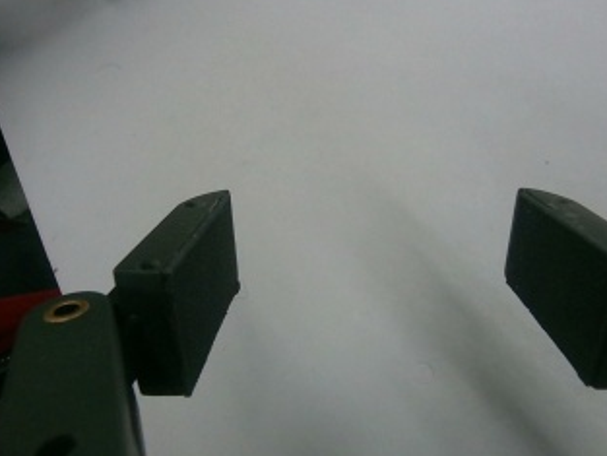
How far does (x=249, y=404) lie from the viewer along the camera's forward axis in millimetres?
148

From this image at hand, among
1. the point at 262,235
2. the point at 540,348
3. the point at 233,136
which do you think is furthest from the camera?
the point at 233,136

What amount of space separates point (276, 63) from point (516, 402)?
195 millimetres

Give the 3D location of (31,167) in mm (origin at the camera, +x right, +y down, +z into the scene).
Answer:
(-158, -35, 261)

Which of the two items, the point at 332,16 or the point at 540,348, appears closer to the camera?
the point at 540,348

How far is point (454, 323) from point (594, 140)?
0.287ft

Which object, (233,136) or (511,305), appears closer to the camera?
(511,305)

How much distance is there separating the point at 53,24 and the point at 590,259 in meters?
0.39

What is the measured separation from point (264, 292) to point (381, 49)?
13.2cm

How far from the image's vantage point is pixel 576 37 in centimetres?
17.0

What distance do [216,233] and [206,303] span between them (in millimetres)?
15

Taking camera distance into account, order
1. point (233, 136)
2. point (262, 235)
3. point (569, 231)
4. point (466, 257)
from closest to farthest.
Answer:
1. point (569, 231)
2. point (466, 257)
3. point (262, 235)
4. point (233, 136)

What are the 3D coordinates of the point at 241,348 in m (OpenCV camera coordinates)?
(-0.023, 0.045, 0.160)

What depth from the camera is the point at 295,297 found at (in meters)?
0.16

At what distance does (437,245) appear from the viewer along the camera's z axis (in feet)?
0.49

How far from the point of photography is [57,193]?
0.792 ft

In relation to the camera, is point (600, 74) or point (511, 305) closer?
point (511, 305)

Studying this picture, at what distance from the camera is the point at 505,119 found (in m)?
0.16

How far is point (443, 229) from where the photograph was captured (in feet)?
0.50

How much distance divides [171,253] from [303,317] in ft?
0.29

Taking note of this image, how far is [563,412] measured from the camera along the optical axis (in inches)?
4.47

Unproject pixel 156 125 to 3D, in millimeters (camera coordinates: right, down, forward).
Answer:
(-80, -56, 239)

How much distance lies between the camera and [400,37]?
0.21m
